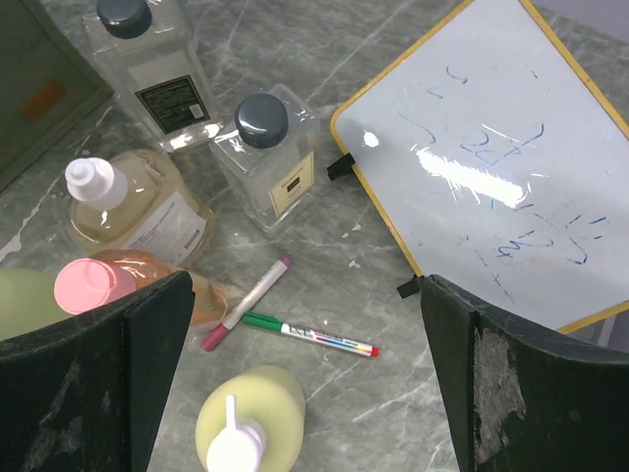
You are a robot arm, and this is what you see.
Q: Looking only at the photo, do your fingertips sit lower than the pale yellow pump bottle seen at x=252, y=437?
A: nope
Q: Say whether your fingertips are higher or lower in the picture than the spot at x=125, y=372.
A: higher
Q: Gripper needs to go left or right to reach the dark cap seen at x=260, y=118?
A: left
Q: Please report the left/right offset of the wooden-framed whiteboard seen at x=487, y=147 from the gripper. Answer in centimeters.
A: right 15.4cm
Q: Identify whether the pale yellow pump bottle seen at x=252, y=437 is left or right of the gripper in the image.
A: left
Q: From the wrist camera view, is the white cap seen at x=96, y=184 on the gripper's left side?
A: yep
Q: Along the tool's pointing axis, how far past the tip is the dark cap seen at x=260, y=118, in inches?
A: 5.5in
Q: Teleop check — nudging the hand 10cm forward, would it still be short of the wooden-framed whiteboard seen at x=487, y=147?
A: yep
